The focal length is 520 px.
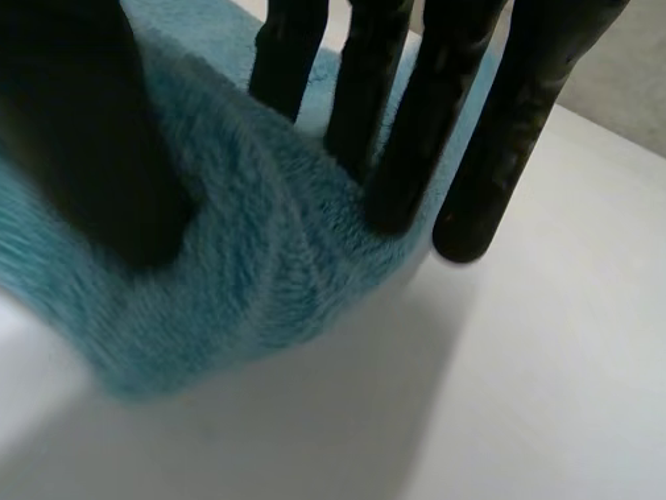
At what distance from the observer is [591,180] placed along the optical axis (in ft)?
1.56

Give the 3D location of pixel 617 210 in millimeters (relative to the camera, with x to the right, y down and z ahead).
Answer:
(236, -33, 447)

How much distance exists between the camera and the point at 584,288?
1.141 feet

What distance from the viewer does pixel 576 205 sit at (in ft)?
1.41

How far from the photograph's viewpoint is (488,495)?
8.50 inches

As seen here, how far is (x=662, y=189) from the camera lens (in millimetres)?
511

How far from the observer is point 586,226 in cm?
41.0

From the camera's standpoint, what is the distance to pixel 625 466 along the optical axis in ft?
0.82

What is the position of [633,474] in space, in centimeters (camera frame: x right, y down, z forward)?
(14.0, 10.4, 24.8)

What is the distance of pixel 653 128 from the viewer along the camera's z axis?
57.8 centimetres

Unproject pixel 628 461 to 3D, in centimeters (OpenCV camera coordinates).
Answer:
(13.9, 10.0, 25.2)

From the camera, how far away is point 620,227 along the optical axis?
1.392 ft
